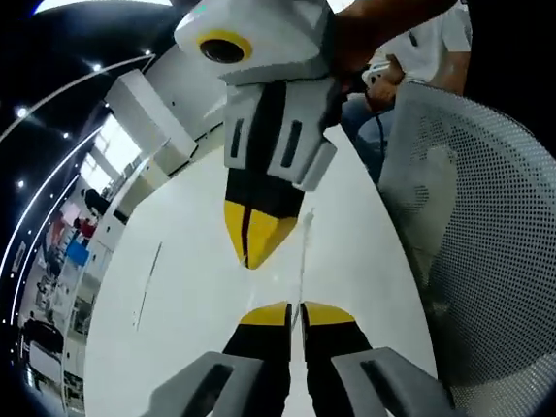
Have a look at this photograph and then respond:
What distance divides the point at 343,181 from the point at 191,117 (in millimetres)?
4981

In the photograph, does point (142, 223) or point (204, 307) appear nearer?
point (204, 307)

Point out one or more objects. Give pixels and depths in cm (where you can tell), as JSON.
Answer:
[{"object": "white table", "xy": [170, 341], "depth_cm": 29.8}, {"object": "clear zip bag", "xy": [304, 250]}]

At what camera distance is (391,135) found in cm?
23.7

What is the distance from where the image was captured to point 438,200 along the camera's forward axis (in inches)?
6.94

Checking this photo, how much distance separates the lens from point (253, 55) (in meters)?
0.077

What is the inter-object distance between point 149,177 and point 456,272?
11.268ft

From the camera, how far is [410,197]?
22.5 cm

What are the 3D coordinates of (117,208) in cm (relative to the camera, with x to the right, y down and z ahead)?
(-246.5, -0.7, 244.7)

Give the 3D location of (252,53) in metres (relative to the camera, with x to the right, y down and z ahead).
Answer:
(-0.013, -0.072, 0.076)

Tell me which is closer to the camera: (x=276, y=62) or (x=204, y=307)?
(x=276, y=62)

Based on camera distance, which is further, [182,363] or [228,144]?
[182,363]

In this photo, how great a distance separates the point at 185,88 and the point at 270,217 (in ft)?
16.599

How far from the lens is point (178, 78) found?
360.4 centimetres

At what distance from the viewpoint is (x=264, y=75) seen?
0.316 ft

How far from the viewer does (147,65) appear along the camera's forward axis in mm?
3276

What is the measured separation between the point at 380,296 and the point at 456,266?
0.306ft

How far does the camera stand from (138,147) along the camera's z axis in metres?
3.706
